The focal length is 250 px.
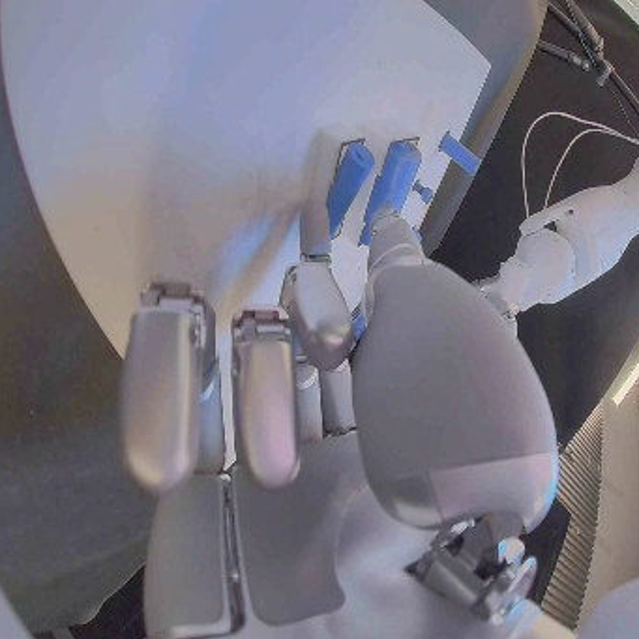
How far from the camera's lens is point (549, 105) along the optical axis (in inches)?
14.07

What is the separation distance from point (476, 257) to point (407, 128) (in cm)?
68.3

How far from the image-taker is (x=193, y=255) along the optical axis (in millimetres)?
95

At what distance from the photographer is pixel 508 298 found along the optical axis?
297mm

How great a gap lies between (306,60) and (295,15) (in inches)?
0.61

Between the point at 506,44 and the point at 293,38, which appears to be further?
the point at 506,44

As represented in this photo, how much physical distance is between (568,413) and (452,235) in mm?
941

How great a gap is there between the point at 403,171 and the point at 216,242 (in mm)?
104

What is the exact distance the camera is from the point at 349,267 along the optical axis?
9.06 inches

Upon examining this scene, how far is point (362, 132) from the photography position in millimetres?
121

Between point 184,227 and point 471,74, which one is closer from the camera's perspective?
point 184,227

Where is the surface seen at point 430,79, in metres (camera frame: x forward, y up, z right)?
(0.131, 0.134, 0.073)

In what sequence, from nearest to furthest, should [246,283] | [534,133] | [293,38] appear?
[293,38], [246,283], [534,133]

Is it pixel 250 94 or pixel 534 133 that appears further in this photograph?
pixel 534 133

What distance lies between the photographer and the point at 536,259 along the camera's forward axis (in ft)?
0.85

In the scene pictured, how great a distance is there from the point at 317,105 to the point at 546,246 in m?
0.35

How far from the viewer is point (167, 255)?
86 mm

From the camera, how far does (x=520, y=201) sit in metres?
0.52

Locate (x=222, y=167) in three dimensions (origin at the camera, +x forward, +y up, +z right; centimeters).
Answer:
(8.1, 4.2, -3.6)

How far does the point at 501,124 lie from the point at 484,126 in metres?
0.25

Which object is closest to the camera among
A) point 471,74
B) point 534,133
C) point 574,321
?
point 471,74

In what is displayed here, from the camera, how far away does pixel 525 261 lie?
0.27 m

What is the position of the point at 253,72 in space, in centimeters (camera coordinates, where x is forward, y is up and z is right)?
(6.6, 6.3, -2.4)
